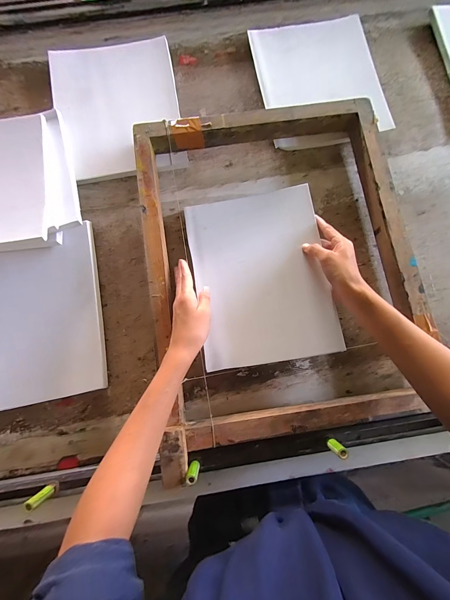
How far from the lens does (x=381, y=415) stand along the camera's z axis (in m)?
0.365

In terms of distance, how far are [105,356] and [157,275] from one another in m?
0.149

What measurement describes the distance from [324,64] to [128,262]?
1.730ft

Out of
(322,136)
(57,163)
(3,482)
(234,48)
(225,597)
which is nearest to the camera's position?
(225,597)

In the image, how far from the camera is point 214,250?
43.9 cm

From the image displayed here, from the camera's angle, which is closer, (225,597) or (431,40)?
(225,597)

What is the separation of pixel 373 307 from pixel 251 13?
2.143 feet

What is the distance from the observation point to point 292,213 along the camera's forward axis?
0.436 metres

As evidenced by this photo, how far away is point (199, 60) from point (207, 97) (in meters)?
0.087

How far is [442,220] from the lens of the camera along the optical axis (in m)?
0.466

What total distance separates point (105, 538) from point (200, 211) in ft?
1.392

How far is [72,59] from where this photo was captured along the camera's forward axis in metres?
0.504

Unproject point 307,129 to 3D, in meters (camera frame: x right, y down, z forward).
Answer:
(0.144, -0.297, 0.467)

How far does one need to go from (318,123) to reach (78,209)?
16.80 inches

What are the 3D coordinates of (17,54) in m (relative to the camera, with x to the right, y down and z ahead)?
(-0.412, -0.488, 0.534)

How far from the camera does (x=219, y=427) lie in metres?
0.358

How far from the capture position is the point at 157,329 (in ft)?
1.256

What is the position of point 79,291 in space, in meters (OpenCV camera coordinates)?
(-0.228, -0.014, 0.424)

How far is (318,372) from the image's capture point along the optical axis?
0.419m

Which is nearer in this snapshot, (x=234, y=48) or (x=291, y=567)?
(x=291, y=567)

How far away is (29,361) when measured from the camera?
41.1 cm

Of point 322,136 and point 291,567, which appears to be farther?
point 322,136

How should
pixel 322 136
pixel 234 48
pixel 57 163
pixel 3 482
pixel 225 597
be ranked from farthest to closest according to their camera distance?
pixel 234 48 > pixel 322 136 > pixel 57 163 > pixel 3 482 > pixel 225 597
